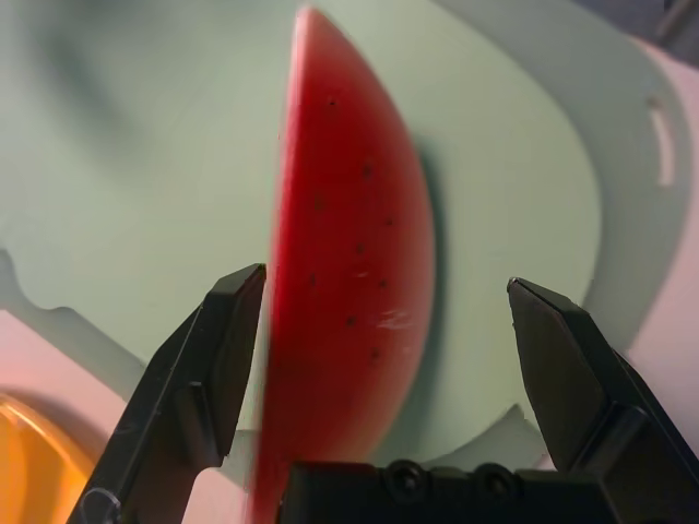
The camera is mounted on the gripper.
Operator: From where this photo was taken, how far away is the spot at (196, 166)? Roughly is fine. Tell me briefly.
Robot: Maybe 7 in.
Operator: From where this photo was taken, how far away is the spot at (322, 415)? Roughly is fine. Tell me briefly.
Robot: Maybe 5 in.
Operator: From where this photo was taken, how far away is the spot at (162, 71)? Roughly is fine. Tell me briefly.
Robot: Maybe 7 in.
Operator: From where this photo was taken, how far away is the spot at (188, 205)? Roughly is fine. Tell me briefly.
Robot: Maybe 7 in.
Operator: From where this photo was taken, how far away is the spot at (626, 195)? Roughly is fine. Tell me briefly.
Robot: Maybe 5 in.
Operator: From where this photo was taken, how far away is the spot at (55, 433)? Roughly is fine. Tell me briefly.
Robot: Maybe 8 in.
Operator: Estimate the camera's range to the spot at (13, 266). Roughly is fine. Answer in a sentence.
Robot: It's 8 in away.
